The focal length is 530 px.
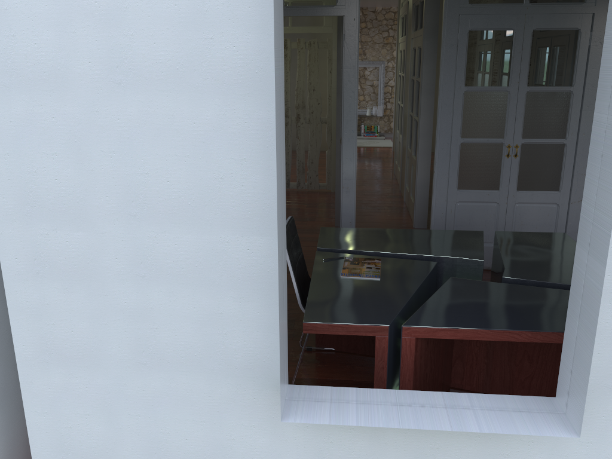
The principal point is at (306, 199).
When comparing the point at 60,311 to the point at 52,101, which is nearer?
the point at 52,101

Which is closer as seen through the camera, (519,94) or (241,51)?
(241,51)

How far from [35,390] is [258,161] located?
1272mm

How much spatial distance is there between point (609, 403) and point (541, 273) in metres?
1.22

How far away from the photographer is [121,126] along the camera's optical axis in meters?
1.74

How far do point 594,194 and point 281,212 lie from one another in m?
0.95

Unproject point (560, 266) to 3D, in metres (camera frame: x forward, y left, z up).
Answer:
(3.10, -1.49, -0.39)

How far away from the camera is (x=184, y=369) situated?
196 cm

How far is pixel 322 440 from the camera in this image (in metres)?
1.99

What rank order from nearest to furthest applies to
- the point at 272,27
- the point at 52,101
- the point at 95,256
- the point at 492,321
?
1. the point at 272,27
2. the point at 52,101
3. the point at 95,256
4. the point at 492,321

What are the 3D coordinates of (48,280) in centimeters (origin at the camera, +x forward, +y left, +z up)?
(191, 93, -29)

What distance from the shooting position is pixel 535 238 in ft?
11.8

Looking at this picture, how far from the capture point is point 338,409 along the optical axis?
5.91 feet

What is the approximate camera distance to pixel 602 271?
153 cm

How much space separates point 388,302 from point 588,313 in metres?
1.14

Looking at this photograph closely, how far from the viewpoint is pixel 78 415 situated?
2.05 meters

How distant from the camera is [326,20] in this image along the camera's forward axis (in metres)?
7.01

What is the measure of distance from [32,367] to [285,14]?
3.29 meters

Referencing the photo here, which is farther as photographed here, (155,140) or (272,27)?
(155,140)

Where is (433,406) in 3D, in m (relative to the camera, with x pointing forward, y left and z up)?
(1.81, -0.44, -0.71)

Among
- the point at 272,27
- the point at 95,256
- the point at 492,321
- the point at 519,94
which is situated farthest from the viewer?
the point at 519,94

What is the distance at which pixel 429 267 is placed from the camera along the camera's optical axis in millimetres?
3090

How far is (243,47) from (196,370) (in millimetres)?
1165
